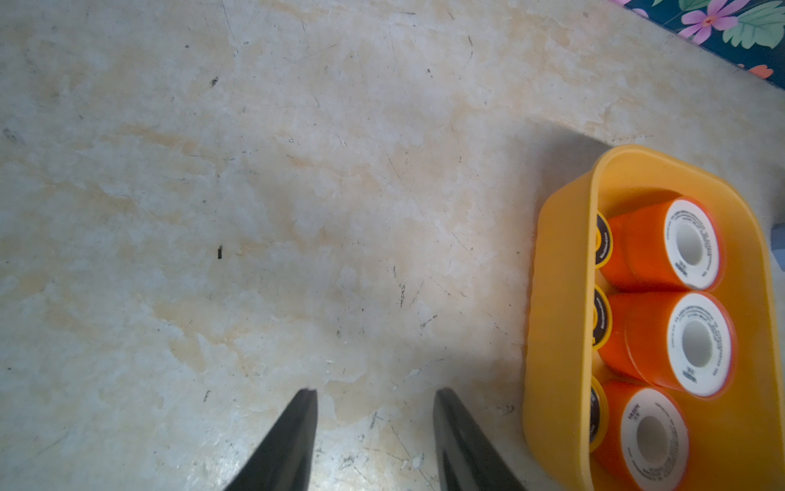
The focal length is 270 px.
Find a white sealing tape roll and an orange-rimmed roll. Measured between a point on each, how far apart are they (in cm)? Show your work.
White sealing tape roll: at (691, 236), depth ≈ 22.2 cm
Orange-rimmed roll: at (666, 256), depth ≈ 20.5 cm
Gap in the image plane ≈ 4.0 cm
Depth gap = 22.2 - 20.5 = 1.7 cm
Straight-line distance = √(gap in the image plane² + depth gap²) = √(4.0² + 1.7²) = 4.3 cm
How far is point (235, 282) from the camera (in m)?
0.19
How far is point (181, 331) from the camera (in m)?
0.18
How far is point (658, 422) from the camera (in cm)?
21.2
